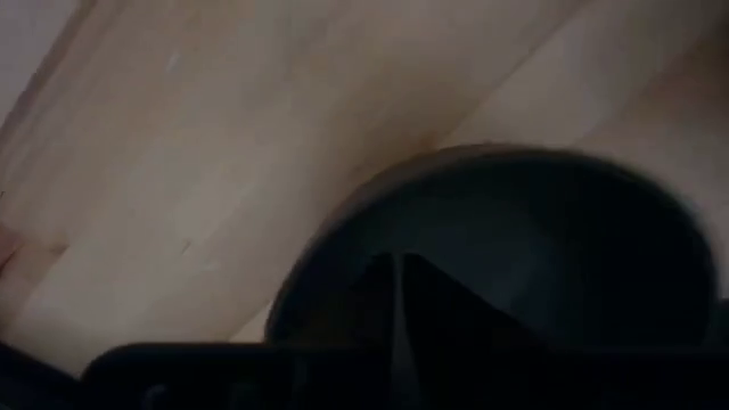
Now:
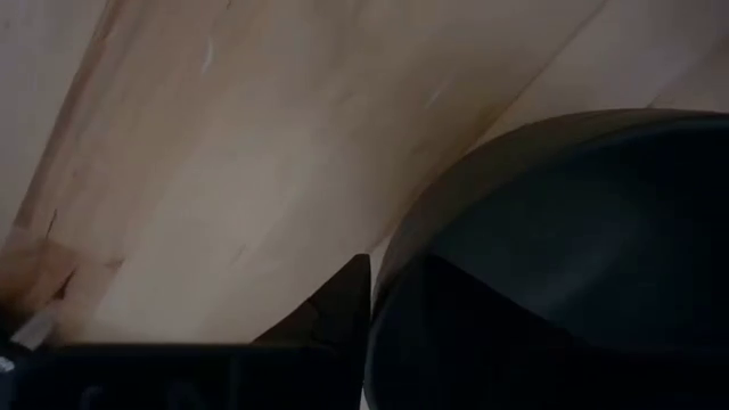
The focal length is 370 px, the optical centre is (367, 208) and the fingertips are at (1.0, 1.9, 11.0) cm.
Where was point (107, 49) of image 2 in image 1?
[80, 33]
